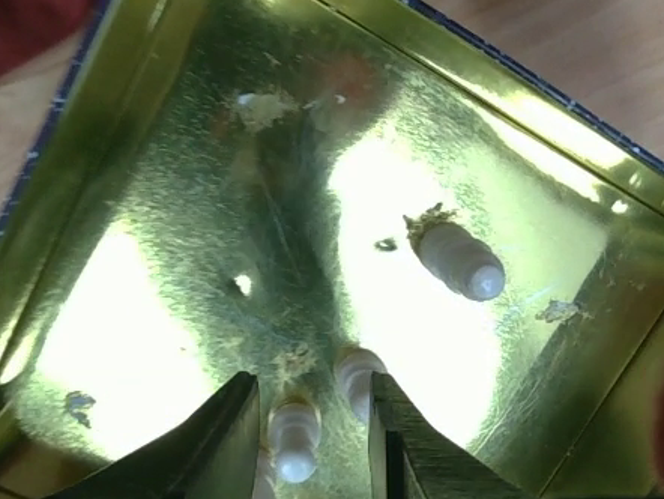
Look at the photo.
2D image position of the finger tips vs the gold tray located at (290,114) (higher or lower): lower
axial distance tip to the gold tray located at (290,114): 7 cm
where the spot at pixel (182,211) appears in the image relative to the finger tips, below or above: above
